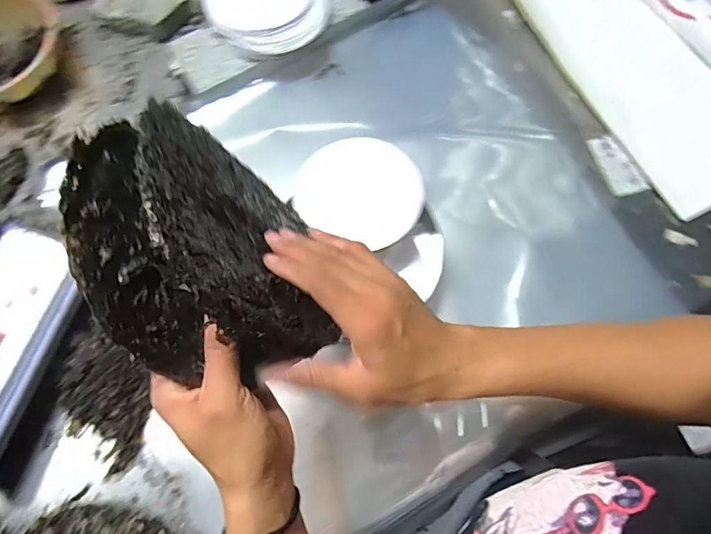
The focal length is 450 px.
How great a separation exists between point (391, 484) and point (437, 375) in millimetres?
341

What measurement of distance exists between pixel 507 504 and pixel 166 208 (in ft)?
1.03

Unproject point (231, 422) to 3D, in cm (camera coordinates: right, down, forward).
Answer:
(-7.1, 8.9, 25.8)

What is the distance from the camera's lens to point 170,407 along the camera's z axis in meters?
0.27

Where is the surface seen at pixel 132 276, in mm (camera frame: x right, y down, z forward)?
(-128, 5, 257)

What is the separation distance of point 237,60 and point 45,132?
289 mm

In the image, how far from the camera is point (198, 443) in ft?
0.86

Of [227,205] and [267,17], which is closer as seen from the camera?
[227,205]

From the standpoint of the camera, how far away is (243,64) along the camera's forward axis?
59.8 centimetres

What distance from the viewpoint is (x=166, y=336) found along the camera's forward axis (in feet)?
0.88

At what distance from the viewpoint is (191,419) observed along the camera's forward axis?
0.26 metres

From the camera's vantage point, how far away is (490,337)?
32.6 centimetres

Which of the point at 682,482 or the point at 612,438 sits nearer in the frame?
the point at 682,482

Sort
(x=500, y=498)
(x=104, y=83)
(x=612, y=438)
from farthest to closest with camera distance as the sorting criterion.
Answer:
(x=104, y=83) → (x=612, y=438) → (x=500, y=498)

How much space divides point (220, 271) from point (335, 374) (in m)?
0.10

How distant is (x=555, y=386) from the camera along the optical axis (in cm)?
31.4

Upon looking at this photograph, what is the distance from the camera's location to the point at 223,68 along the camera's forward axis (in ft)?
1.99

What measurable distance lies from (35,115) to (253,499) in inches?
25.66

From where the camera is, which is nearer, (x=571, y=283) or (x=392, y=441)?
(x=571, y=283)

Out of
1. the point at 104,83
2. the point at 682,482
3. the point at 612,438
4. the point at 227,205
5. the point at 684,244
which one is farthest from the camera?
the point at 104,83

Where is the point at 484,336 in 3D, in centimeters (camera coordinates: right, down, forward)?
(9.4, 5.1, 32.6)

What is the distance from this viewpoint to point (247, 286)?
10.89 inches

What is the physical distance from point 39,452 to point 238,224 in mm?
385
